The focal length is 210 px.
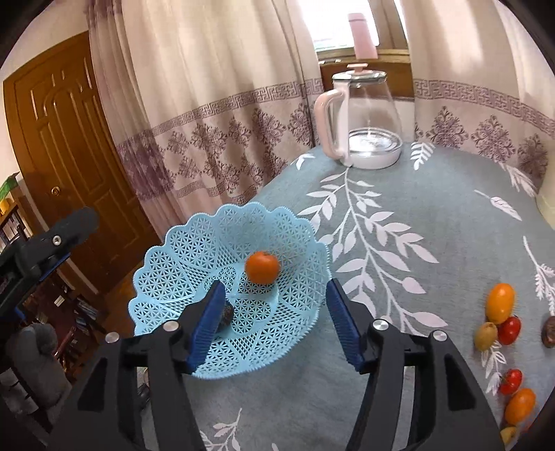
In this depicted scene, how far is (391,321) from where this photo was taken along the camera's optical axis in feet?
0.564

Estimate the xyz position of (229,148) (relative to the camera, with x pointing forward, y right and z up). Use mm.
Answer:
(770, -179, 310)

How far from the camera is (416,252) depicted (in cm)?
22.0

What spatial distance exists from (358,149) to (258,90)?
1.299 feet

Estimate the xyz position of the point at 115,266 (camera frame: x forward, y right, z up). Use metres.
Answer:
(1.407, -1.351, -0.315)

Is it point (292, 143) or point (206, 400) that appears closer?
point (206, 400)

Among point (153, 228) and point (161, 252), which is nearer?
point (161, 252)

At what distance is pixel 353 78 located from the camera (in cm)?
29.0

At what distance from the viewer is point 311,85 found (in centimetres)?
51.5

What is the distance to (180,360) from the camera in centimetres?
5.6

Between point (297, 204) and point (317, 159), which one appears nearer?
point (297, 204)

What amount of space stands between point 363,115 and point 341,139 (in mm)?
70

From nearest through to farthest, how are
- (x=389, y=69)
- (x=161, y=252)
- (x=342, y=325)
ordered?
(x=342, y=325)
(x=161, y=252)
(x=389, y=69)

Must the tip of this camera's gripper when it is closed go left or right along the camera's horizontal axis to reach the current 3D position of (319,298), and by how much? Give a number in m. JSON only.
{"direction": "right", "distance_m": 0.037}

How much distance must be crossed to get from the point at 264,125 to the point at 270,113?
0.187ft

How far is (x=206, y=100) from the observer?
63.8 cm

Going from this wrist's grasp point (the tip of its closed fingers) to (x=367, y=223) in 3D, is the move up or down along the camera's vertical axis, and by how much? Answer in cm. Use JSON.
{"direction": "up", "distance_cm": 4.4}

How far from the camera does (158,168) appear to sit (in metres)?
1.199

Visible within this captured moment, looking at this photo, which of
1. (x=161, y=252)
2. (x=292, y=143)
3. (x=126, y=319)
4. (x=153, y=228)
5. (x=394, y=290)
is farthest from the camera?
(x=153, y=228)

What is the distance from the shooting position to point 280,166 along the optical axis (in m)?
0.731

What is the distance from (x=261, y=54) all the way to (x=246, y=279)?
0.618 m

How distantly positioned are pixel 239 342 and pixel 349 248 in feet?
0.557

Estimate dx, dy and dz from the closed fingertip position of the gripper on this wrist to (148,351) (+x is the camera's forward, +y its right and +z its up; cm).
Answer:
(-7.1, -4.8, -0.9)

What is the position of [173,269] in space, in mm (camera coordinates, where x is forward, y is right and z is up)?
(249, -131, -52)

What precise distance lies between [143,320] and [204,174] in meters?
0.924

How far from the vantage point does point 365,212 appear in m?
0.293

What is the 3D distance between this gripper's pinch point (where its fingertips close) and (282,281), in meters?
0.112
